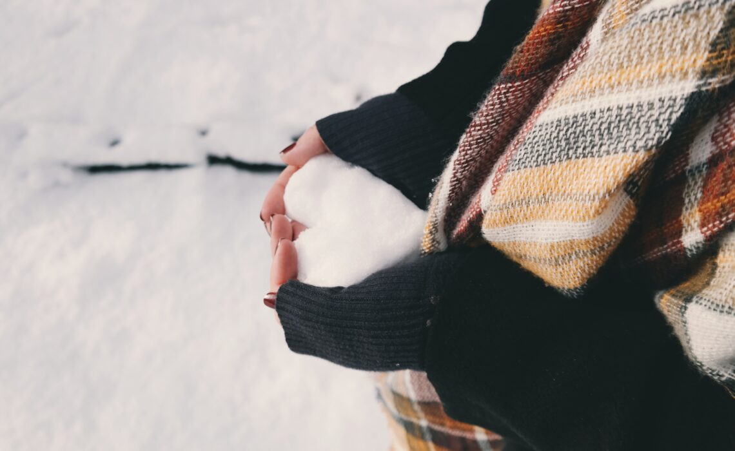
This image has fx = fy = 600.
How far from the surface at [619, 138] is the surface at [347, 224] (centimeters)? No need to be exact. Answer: approx. 18 centimetres
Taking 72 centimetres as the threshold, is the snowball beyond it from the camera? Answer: no
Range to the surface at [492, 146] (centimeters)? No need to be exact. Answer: approx. 32 centimetres
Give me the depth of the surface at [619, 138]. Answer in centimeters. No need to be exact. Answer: approx. 25 centimetres
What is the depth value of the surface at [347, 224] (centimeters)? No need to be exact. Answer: approx. 39 centimetres
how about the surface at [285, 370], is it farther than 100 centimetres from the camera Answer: no
